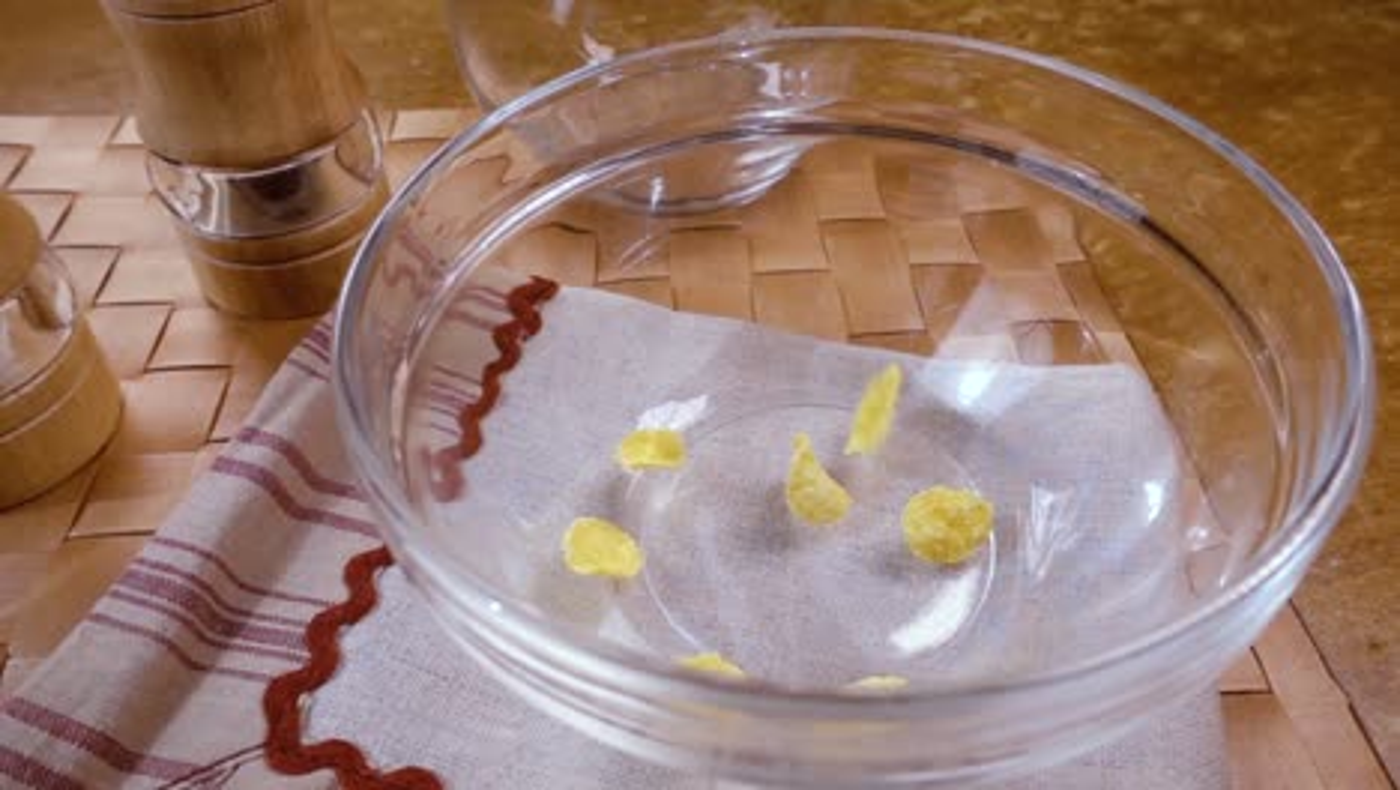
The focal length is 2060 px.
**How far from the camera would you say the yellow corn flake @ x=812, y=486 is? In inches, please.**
The camera is 19.8 inches from the yellow corn flake @ x=812, y=486.

